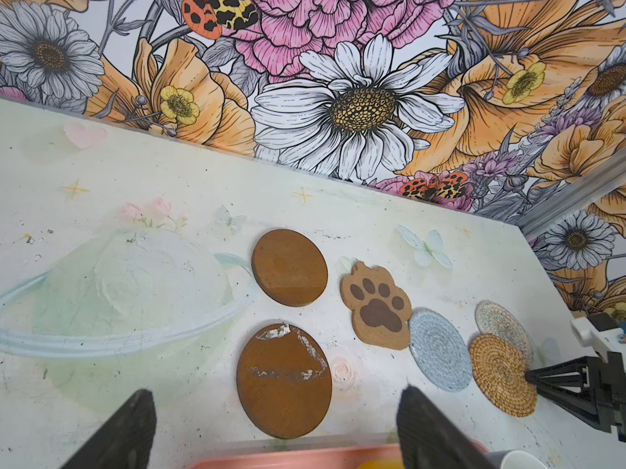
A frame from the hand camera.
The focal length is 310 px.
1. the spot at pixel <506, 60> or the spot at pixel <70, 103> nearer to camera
The spot at pixel <70, 103>.
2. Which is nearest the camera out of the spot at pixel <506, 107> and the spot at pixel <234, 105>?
The spot at pixel <234, 105>.
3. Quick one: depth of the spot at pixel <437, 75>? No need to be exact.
50 centimetres.
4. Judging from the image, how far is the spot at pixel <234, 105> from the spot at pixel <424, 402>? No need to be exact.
48 centimetres.
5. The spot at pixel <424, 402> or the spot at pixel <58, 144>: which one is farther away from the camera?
The spot at pixel <58, 144>.
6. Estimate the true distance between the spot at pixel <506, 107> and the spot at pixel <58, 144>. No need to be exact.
69 centimetres.
